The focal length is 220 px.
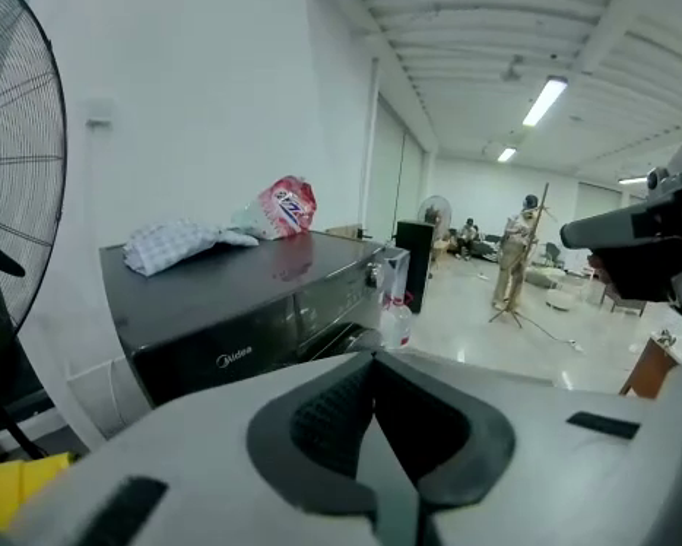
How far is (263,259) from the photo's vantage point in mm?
436

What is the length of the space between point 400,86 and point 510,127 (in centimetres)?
225.7

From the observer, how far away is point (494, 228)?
4.608m

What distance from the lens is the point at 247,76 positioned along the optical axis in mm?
782

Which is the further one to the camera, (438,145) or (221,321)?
(438,145)

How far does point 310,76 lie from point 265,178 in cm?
76.6

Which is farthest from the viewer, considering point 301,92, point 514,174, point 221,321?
point 514,174

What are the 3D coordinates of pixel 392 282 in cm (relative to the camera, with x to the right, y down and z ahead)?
(40.8, 8.1, 173.6)

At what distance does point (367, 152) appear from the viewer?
1.950 meters

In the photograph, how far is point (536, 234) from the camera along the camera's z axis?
2050mm

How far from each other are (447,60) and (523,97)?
121.0cm

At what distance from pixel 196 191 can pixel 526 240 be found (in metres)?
3.124

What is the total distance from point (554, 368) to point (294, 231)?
2.402 metres

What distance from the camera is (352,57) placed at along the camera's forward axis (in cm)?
134.5

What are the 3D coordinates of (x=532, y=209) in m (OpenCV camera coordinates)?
(2.385, -0.750, 2.072)

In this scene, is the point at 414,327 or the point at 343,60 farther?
the point at 414,327

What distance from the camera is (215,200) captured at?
0.902 meters

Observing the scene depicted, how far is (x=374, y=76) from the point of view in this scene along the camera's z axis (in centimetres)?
167.6

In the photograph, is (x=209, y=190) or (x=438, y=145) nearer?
(x=209, y=190)

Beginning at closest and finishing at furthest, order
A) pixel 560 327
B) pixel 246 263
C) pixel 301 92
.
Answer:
1. pixel 246 263
2. pixel 301 92
3. pixel 560 327

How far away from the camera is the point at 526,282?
346.5 cm

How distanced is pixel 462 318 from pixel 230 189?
2.577 metres

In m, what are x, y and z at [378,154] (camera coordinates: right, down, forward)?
(0.477, -1.572, 2.608)
